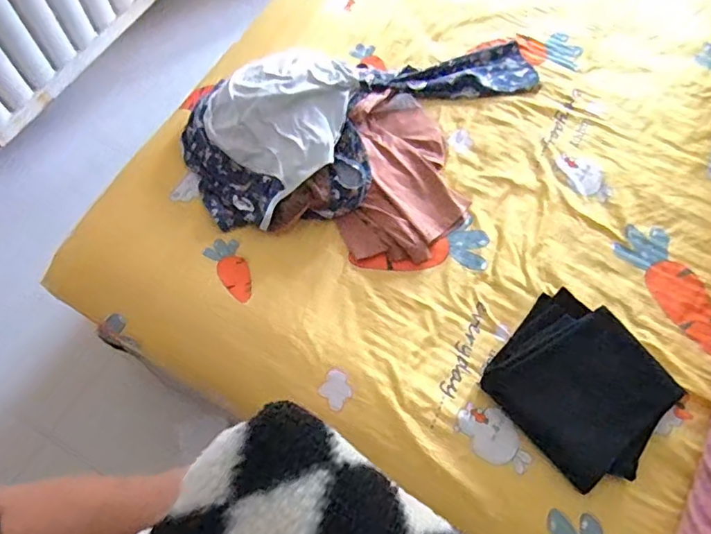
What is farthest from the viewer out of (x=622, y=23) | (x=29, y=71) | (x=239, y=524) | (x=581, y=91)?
(x=29, y=71)

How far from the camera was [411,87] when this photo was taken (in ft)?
4.03

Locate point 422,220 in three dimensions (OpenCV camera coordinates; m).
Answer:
(0.133, -0.091, 1.078)

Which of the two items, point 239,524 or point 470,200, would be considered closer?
point 239,524

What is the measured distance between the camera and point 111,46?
1.91 m

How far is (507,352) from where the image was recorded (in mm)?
962

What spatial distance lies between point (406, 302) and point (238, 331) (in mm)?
317

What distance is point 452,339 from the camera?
99.8cm

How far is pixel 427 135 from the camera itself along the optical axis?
1.19 meters

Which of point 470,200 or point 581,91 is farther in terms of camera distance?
point 581,91

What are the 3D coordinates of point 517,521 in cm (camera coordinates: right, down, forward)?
(25.8, 40.7, 86.9)

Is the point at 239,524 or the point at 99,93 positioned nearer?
the point at 239,524

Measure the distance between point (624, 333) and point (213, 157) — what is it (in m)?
0.84

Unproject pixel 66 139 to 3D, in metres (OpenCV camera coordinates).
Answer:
(-1.008, -0.447, 1.900)

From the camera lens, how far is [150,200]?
1086 millimetres

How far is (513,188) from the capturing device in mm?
1159

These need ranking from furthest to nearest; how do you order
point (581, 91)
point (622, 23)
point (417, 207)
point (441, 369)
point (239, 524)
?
1. point (622, 23)
2. point (581, 91)
3. point (417, 207)
4. point (441, 369)
5. point (239, 524)

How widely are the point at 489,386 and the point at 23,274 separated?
5.508ft

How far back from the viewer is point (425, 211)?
3.577 feet

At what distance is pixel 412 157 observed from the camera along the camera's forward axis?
1155 millimetres

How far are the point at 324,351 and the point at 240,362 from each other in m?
0.16

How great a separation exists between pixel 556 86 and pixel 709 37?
466 millimetres

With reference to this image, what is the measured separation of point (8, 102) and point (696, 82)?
76.81 inches
